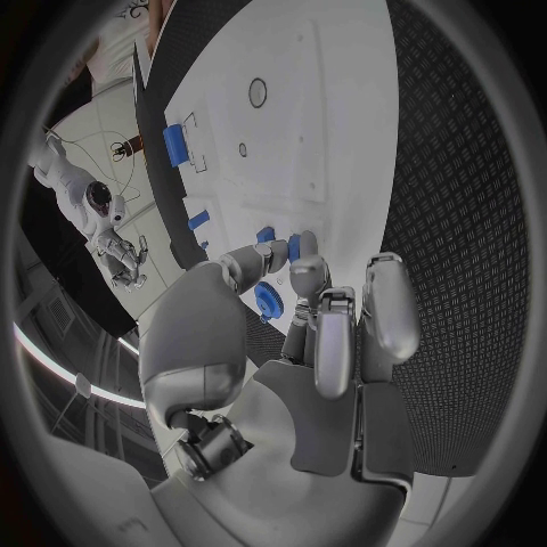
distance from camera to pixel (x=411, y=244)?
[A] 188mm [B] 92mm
[B] 92mm
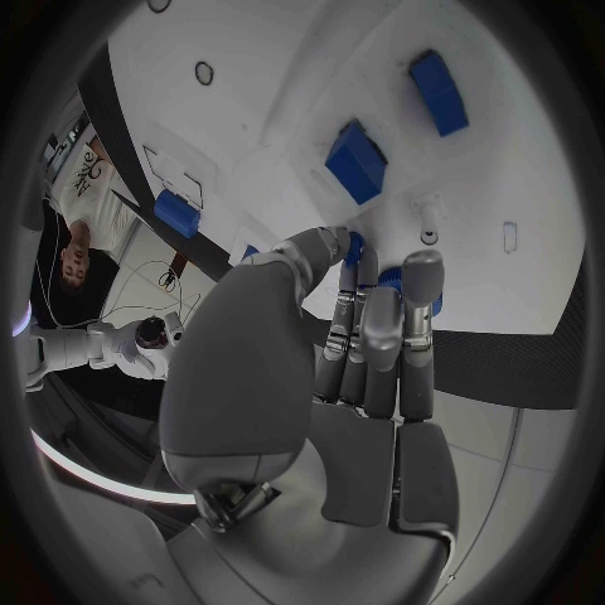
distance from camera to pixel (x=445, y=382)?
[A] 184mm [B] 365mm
[B] 365mm
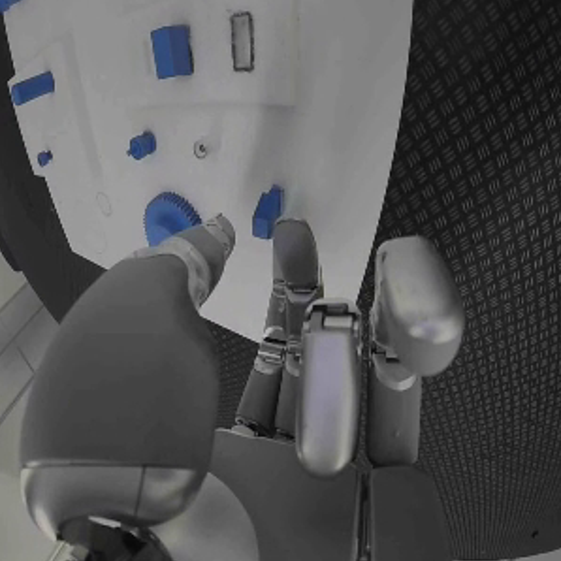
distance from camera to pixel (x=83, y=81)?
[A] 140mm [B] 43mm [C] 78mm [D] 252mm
[A] 140mm
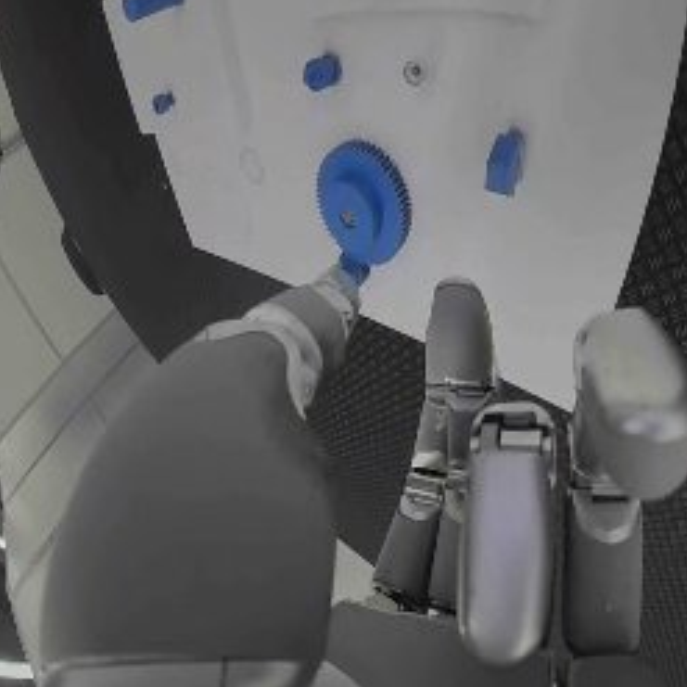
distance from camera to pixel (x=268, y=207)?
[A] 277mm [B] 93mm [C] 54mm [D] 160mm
[A] 277mm
